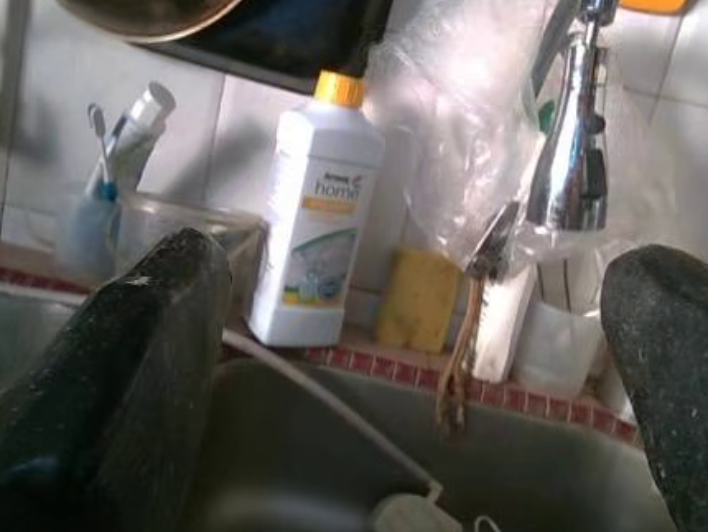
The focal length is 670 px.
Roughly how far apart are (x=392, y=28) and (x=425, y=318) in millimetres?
260

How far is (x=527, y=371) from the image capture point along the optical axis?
23.13 inches

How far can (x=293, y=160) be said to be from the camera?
519mm

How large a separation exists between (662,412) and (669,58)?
1.893 ft

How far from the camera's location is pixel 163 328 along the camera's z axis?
7.2cm

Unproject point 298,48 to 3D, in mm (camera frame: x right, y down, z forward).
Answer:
(-46, -180, 542)

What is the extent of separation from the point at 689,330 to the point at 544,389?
536 mm

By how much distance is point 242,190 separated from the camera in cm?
61.8

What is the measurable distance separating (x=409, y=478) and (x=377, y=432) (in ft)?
0.17

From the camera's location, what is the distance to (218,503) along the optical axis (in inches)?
21.78

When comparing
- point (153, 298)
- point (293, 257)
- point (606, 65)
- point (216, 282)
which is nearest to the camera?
point (153, 298)

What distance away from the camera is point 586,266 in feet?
1.77

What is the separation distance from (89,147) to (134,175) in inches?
3.04

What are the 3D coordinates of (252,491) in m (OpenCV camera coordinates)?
(-0.086, 0.190, 0.574)

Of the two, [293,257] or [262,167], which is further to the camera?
[262,167]

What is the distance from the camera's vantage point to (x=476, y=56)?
0.57 m

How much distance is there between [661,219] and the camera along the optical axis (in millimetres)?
479

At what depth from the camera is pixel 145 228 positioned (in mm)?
518

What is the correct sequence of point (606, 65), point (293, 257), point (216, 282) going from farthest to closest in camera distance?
point (293, 257), point (606, 65), point (216, 282)

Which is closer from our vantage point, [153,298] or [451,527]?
[153,298]

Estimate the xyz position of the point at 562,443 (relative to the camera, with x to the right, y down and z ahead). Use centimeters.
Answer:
(17.6, 15.0, 56.9)

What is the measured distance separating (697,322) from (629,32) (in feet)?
1.87

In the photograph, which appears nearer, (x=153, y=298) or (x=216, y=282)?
(x=153, y=298)
